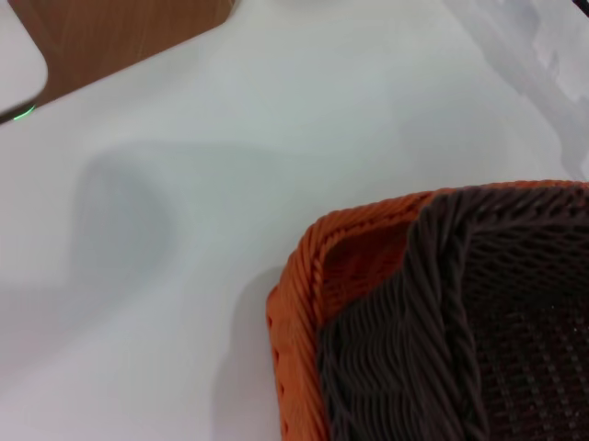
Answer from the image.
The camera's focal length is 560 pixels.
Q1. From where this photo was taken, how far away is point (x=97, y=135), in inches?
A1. ~12.0in

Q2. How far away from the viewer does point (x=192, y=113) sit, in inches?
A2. ~13.2in

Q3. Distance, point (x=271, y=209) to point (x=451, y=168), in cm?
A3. ~17.2cm

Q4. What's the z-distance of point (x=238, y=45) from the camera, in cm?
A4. ~35.7cm

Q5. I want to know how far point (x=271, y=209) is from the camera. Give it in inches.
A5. ~14.1in

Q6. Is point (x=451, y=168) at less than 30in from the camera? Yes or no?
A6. Yes

